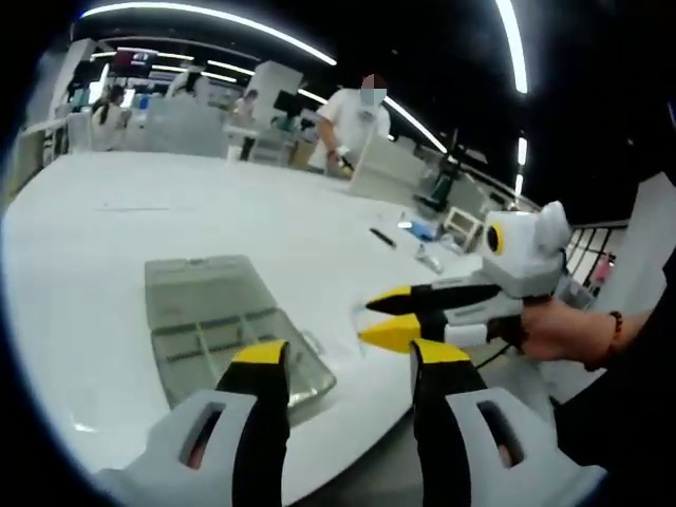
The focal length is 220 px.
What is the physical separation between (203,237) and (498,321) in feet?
1.543

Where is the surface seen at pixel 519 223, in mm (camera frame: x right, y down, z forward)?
(134, -18, 137)

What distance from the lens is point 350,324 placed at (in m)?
0.345

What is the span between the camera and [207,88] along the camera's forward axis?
1.605 meters

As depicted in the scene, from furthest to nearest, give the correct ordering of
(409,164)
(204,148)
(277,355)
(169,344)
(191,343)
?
(409,164)
(204,148)
(191,343)
(169,344)
(277,355)

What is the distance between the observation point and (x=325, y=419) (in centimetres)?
18.9

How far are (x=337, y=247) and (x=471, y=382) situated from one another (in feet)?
1.683

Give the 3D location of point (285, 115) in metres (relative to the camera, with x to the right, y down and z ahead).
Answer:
(-1.077, -2.284, 3.357)

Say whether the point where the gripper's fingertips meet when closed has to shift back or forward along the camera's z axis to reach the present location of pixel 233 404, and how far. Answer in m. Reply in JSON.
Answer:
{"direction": "back", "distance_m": 0.071}

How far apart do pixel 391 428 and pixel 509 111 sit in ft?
13.917

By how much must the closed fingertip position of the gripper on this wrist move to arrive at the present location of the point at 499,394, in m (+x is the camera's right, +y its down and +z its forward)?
(0.056, 0.001, -0.072)

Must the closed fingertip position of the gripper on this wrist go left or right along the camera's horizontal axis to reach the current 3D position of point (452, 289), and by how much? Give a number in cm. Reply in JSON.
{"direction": "right", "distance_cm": 10.2}

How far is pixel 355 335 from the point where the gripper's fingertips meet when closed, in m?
0.222

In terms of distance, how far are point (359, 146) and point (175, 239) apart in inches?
57.58

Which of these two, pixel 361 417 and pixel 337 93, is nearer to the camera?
pixel 361 417

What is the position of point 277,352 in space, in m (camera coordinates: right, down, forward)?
(-0.033, 0.049, 0.093)

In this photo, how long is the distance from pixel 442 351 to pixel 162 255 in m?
0.403

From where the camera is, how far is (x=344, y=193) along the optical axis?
116.9 cm

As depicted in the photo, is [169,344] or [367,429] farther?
[367,429]

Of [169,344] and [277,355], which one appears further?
[169,344]

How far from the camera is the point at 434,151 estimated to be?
4818 millimetres

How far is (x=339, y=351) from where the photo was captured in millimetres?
289

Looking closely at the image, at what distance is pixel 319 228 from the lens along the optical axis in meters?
0.632

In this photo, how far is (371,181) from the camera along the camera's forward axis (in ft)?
4.052

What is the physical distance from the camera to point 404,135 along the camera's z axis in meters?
4.873

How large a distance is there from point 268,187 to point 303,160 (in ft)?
11.248

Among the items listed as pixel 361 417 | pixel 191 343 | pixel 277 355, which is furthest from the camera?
pixel 361 417
